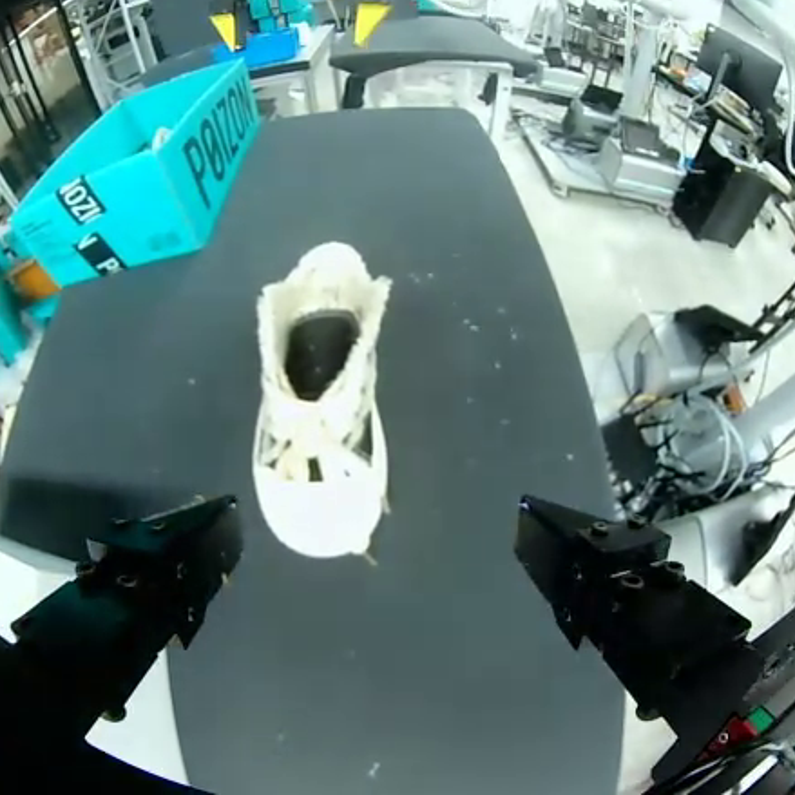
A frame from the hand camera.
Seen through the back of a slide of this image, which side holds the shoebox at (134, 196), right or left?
right

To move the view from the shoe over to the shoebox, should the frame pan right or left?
left

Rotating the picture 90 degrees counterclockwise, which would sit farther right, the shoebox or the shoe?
the shoe

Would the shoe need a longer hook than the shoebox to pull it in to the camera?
no

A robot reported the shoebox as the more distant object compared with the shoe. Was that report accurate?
yes

